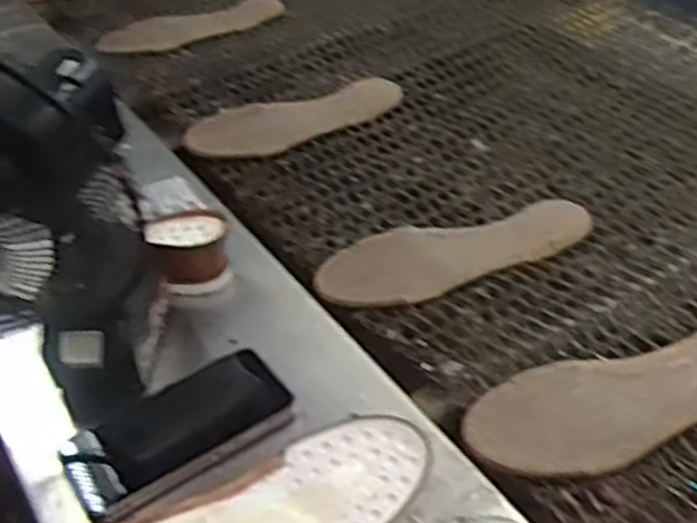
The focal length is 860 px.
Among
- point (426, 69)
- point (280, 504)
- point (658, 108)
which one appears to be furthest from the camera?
point (426, 69)

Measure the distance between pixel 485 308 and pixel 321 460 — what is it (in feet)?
0.751

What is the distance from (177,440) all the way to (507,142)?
1.779ft

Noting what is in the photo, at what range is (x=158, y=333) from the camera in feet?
2.325

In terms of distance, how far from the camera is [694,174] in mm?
882

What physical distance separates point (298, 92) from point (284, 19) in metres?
0.202

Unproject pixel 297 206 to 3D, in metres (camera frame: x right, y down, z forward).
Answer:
(-0.054, -0.059, 0.915)

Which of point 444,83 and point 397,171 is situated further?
point 444,83

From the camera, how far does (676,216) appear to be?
83.6cm

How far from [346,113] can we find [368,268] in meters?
0.315

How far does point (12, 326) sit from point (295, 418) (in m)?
0.281

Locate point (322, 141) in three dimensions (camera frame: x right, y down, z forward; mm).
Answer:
(-31, -140, 1006)

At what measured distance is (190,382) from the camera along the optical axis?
635 millimetres

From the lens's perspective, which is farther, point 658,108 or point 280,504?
point 658,108

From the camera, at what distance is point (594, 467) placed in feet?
1.965

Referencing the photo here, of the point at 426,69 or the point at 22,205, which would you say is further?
the point at 426,69

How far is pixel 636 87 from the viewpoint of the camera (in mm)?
1032

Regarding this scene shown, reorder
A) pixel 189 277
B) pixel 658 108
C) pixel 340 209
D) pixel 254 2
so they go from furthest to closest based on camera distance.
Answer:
pixel 254 2, pixel 658 108, pixel 340 209, pixel 189 277

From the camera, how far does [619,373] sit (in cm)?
65.1

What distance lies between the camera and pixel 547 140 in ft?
3.140

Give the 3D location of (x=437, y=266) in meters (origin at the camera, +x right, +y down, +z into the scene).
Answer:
(0.080, 0.005, 0.778)

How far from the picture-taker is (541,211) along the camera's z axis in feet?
2.739

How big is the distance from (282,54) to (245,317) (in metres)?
0.530
